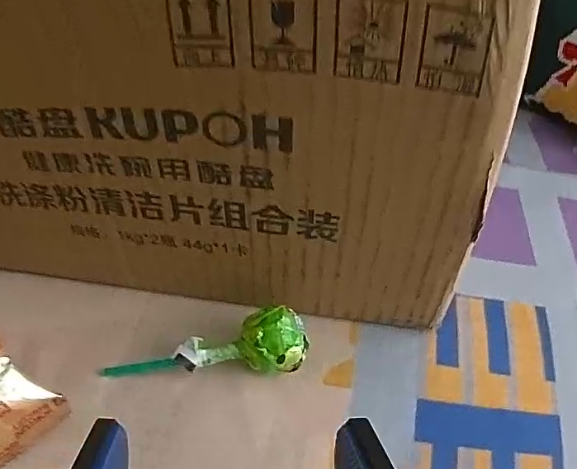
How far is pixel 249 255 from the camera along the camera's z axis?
0.598ft

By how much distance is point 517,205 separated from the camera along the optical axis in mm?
263

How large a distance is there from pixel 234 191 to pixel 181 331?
2.73 inches

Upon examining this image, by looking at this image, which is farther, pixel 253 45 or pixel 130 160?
pixel 130 160

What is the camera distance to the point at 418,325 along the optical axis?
0.20m

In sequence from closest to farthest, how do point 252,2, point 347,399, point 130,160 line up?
point 252,2 → point 130,160 → point 347,399

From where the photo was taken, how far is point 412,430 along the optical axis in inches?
6.68

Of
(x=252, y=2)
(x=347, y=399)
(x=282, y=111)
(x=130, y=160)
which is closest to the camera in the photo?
(x=252, y=2)

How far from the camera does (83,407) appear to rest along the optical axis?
17.1 centimetres

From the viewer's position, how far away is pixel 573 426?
0.554 feet

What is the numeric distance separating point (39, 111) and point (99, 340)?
96mm

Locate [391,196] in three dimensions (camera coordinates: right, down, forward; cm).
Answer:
(3.1, -1.2, 15.2)

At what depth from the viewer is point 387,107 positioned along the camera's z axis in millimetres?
131

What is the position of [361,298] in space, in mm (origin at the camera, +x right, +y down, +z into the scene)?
(28, 24, 189)

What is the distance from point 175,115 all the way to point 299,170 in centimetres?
4.0

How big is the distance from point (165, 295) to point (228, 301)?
2.8 cm

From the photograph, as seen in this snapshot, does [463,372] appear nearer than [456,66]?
No

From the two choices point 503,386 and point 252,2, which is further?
point 503,386

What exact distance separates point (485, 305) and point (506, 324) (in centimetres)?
1.3

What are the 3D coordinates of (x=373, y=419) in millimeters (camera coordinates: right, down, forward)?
(32, 65, 173)

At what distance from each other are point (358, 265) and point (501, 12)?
9.9 centimetres

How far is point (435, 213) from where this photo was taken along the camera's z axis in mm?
153

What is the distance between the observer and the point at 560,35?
277 mm
